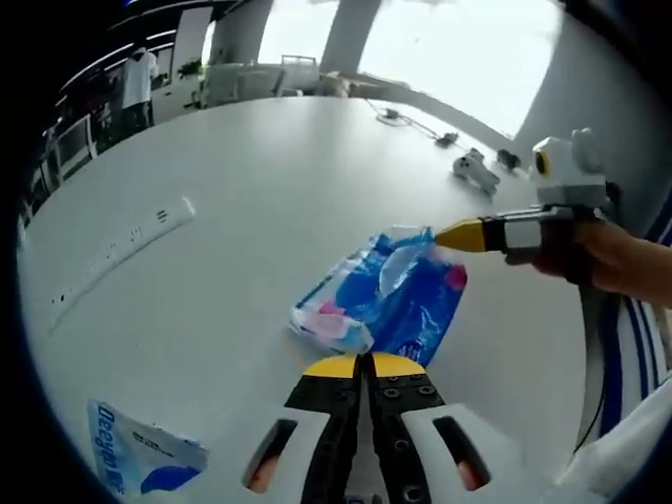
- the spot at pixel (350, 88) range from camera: 149 centimeters
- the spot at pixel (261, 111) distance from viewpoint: 50 centimeters
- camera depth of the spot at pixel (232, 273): 17 centimeters
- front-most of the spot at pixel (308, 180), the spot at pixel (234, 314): the spot at pixel (234, 314)
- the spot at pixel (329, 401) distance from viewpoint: 7 centimeters
